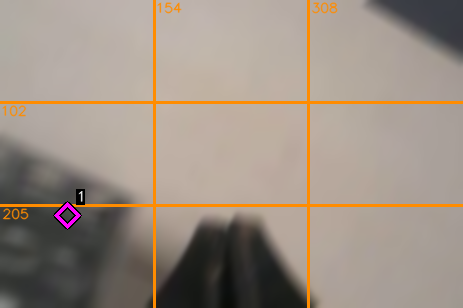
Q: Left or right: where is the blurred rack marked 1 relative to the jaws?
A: Left
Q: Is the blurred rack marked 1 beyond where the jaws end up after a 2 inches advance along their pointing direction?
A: Yep
